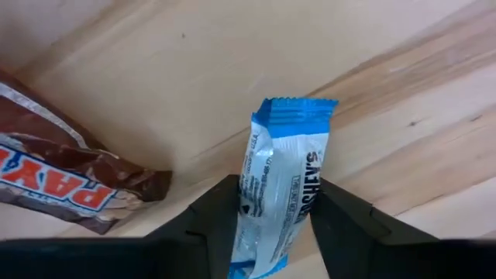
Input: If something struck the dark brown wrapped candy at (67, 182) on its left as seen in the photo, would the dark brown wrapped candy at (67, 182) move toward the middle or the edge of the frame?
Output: the middle
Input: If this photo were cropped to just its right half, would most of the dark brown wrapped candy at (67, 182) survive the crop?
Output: no
